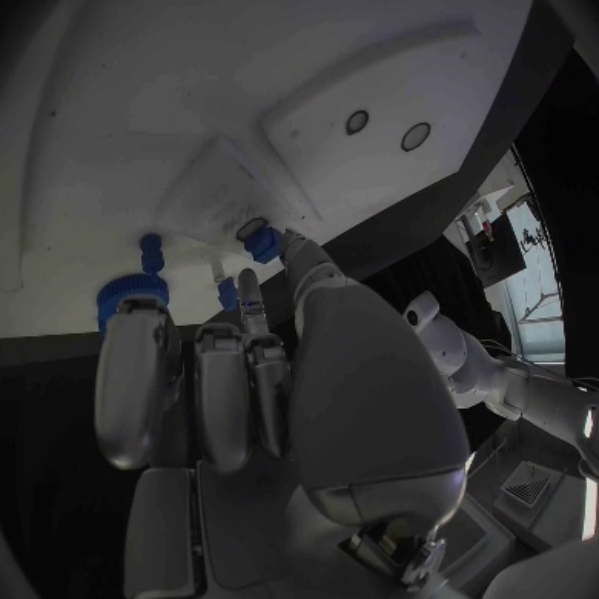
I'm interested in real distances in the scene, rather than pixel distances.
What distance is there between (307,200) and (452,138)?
0.415 ft

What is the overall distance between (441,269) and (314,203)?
1312mm

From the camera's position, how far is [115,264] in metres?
0.101

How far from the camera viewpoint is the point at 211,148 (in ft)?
0.248

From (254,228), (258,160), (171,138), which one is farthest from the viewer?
(254,228)

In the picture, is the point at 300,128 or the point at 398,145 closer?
the point at 300,128

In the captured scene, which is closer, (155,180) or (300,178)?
(155,180)

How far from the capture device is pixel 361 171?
0.426ft

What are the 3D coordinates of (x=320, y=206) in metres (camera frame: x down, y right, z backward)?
(-0.056, 0.015, -0.150)

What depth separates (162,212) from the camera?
0.294 ft

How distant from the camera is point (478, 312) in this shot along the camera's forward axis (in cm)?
105.7

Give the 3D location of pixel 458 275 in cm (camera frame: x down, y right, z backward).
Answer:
(-13.3, 101.1, -109.0)

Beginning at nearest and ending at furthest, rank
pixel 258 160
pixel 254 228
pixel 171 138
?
pixel 171 138 < pixel 258 160 < pixel 254 228

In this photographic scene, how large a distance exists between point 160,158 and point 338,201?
0.409 ft

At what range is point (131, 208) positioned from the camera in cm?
7.6

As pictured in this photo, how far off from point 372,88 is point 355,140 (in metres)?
0.030

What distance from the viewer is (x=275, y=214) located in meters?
0.137

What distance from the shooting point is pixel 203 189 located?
0.090 meters

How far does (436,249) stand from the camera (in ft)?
3.740

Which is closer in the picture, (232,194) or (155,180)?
(155,180)

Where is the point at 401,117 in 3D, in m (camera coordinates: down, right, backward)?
(-0.084, 0.057, -0.093)

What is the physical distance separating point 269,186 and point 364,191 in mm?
84

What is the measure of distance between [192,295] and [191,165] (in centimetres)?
14.4
